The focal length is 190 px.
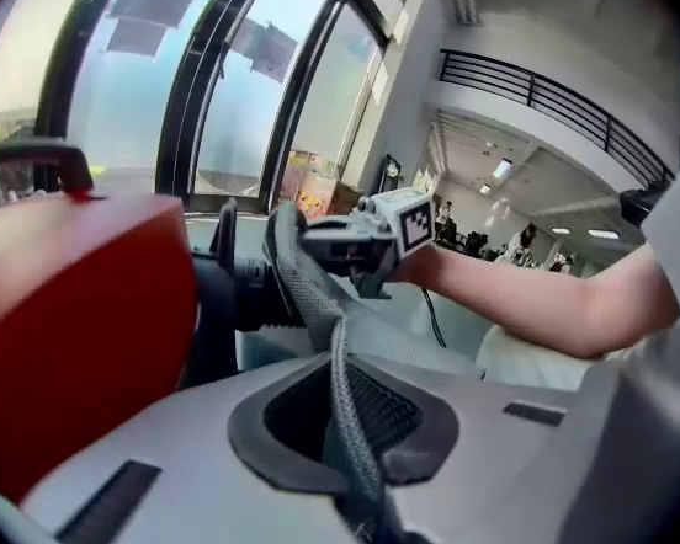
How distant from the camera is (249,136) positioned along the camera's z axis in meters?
1.09

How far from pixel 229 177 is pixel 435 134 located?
413.9 centimetres

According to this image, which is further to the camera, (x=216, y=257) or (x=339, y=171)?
(x=339, y=171)

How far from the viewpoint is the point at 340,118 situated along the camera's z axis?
1654 millimetres

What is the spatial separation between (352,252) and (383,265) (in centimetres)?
4.4

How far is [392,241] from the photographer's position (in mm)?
220

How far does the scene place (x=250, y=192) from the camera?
1.37 metres

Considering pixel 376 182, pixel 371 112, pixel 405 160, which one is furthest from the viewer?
pixel 405 160

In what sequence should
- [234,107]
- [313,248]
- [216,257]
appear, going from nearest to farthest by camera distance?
[216,257] < [313,248] < [234,107]

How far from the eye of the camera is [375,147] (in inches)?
74.61

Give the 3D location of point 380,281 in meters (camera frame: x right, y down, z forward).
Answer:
(0.058, 0.013, 0.264)

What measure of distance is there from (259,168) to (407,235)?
1.53 m

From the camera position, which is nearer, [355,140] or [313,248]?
[313,248]

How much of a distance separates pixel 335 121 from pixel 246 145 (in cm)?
104.6

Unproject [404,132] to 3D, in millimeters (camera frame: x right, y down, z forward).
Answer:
(947, -2011, 2232)

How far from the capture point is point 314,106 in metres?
1.36

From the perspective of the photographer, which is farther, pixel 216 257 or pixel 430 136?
pixel 430 136

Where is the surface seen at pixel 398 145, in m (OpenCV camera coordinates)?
(0.846, -1.797, 2.290)

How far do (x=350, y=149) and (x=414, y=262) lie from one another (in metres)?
2.21

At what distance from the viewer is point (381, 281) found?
26.4cm

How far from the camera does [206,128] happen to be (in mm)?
836

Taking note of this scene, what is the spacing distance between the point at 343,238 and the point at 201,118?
1.33 meters

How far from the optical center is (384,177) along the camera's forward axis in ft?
7.23
